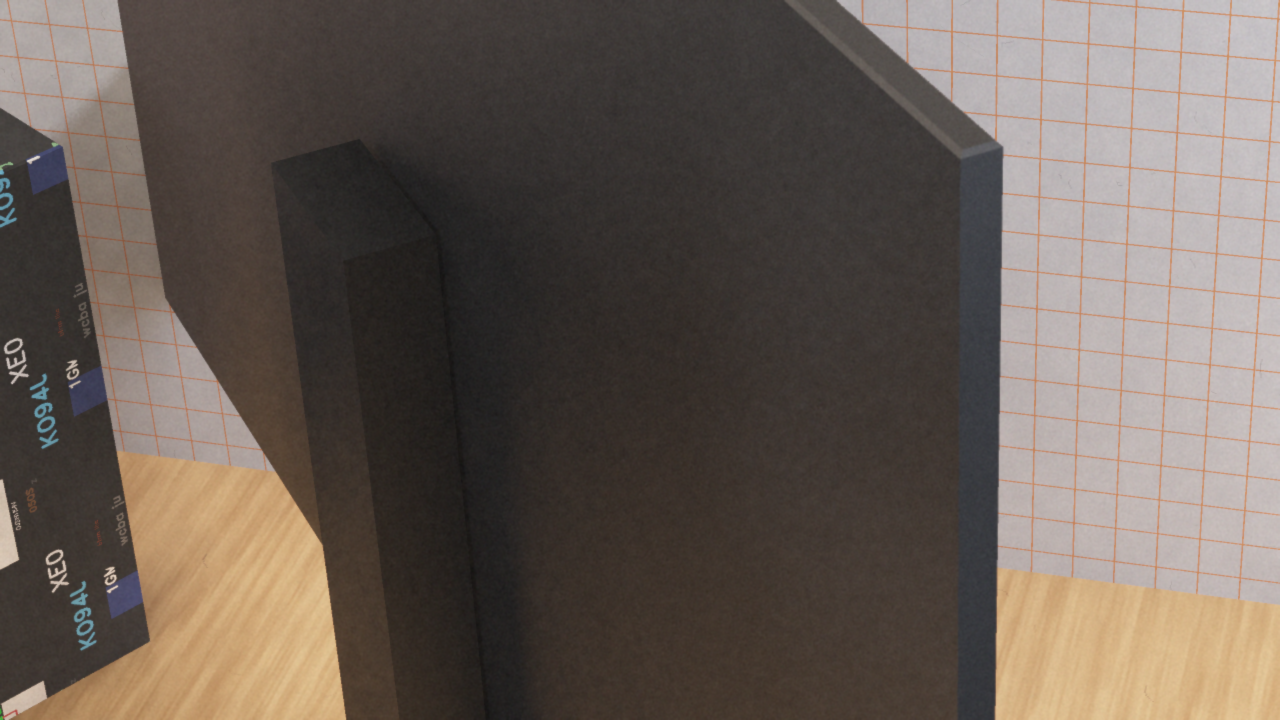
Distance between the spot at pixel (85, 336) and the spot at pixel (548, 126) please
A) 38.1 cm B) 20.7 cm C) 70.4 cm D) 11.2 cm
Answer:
A
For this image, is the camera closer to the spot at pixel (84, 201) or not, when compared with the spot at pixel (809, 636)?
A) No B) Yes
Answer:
A
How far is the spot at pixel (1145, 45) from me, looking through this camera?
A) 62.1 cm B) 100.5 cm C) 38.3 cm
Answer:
B
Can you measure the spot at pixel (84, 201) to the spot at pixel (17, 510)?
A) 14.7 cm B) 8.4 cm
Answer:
A
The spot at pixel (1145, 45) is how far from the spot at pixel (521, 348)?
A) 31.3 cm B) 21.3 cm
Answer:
A
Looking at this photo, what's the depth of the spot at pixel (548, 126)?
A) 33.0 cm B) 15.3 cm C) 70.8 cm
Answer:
C
